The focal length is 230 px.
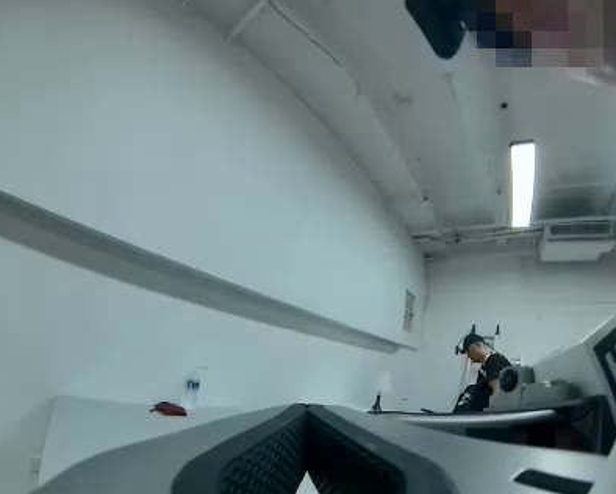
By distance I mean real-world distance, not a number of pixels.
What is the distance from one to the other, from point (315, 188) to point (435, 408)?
10.483 ft

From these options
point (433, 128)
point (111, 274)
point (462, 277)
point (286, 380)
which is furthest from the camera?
point (462, 277)

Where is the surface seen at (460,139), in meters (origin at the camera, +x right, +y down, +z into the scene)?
(1.362, -1.013, 1.924)

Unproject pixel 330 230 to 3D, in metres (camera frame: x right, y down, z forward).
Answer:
(0.162, -0.119, 1.701)

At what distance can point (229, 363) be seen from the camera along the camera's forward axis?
108.2cm

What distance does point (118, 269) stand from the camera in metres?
0.80

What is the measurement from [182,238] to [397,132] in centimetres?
200.1

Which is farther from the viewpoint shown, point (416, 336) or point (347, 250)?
point (416, 336)

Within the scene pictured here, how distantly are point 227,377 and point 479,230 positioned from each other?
130.76 inches

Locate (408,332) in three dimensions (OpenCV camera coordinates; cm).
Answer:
(127.2, 102.4, 268.6)

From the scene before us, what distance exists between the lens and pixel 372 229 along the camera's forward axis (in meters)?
2.22

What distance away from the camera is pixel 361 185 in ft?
7.22

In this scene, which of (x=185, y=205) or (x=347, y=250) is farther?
(x=347, y=250)

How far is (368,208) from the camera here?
2.21 meters

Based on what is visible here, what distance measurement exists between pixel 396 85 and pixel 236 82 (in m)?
1.18

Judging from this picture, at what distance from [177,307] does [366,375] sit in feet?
6.17

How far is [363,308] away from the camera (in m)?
1.89

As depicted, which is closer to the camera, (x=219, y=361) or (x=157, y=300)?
(x=157, y=300)

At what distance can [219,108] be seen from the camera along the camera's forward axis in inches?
45.32

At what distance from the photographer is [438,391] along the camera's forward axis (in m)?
2.62

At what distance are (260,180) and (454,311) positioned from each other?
321.1 centimetres

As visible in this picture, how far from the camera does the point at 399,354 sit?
2.61 metres

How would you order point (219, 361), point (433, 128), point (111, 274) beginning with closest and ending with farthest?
point (111, 274), point (219, 361), point (433, 128)
